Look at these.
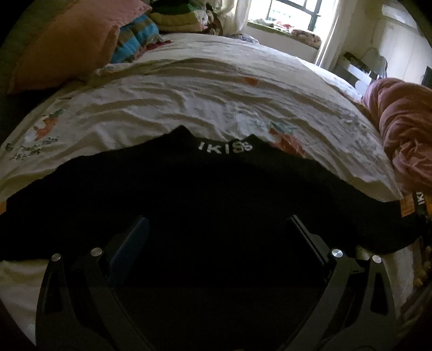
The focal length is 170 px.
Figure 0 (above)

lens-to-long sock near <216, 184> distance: 21.8 cm
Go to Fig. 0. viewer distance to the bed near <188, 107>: 32.5 cm
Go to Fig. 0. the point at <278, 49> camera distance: 196.3 cm
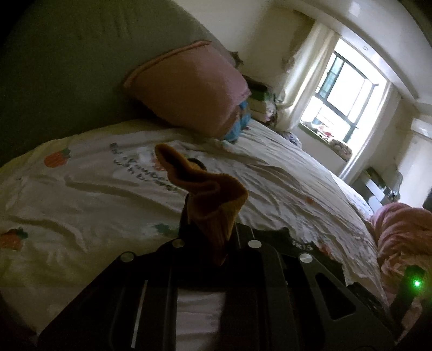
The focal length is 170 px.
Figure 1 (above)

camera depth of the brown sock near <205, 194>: 9.3 cm
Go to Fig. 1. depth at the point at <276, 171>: 69.2 cm
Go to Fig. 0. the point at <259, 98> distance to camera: 39.4 cm
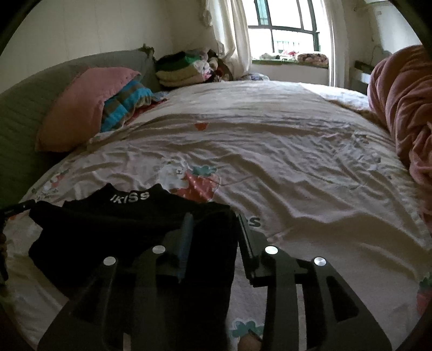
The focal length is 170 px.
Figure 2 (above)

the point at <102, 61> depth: 84.1 cm
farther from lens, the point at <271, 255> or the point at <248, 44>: the point at <248, 44>
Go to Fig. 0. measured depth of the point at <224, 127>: 31.3 cm
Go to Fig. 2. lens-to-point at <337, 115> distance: 50.2 cm
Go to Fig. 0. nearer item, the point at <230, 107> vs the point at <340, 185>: the point at <340, 185>
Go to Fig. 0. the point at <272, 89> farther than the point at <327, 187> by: 20.6 cm
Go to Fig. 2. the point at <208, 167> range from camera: 34.4 cm
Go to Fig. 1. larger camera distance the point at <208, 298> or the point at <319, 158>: the point at <319, 158>
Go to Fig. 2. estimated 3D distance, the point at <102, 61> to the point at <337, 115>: 158.0 cm
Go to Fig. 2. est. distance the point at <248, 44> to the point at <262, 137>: 220.9 cm
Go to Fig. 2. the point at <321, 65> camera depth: 173.0 cm
